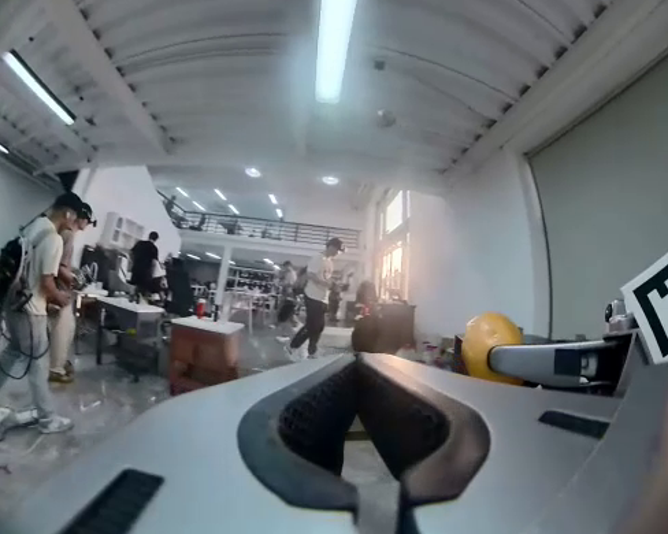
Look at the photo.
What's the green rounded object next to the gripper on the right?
it's yellow, not green
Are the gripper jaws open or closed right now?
The gripper looks open, with a gap between its jaws.
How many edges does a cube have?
A cube has 12 edges.
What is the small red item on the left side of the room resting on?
the white-topped table
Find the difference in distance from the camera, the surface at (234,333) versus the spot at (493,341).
1.96 meters
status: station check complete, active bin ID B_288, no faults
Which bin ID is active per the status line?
B_288
